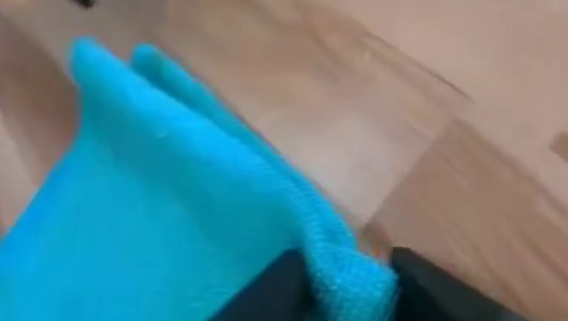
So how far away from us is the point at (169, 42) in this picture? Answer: 0.187 metres
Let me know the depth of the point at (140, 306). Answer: 0.149 metres
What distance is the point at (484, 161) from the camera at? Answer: 0.112 metres
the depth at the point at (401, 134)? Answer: 0.125 metres
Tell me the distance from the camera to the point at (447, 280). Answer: 0.084 metres
